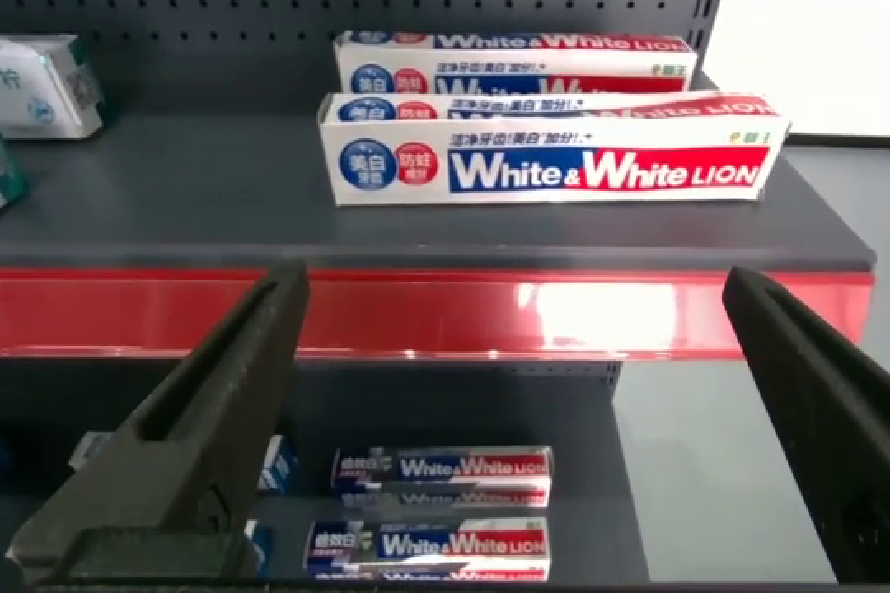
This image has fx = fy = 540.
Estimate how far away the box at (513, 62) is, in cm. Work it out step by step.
Actual size ~ 20.9 cm
Edge pixels: (338, 62), (694, 62)
Apparent size = 694 - 338 = 356 px
Distance = focal length * actual size / apparent size = 540 * 20.9 / 356 = 31.7 cm
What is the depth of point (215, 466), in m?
0.08
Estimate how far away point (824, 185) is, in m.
1.80
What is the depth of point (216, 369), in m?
0.09
